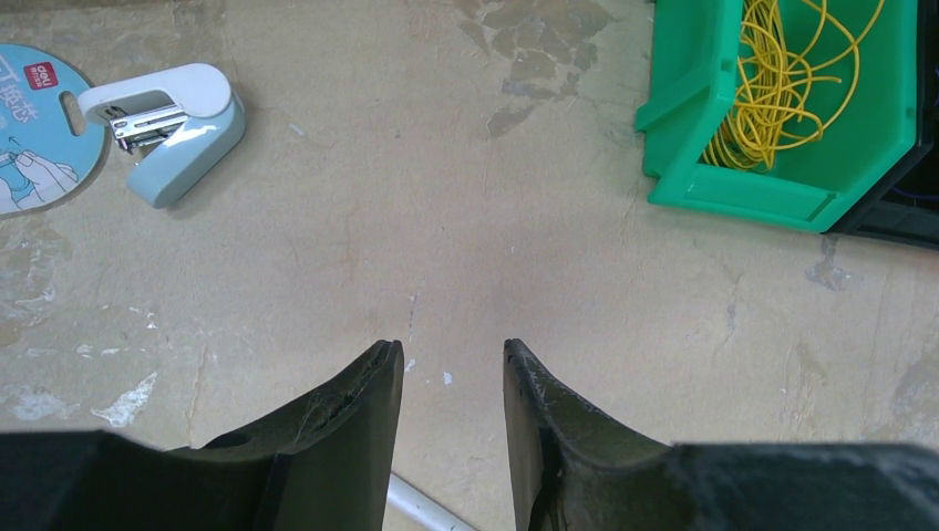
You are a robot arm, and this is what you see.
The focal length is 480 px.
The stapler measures 5.9 centimeters across.
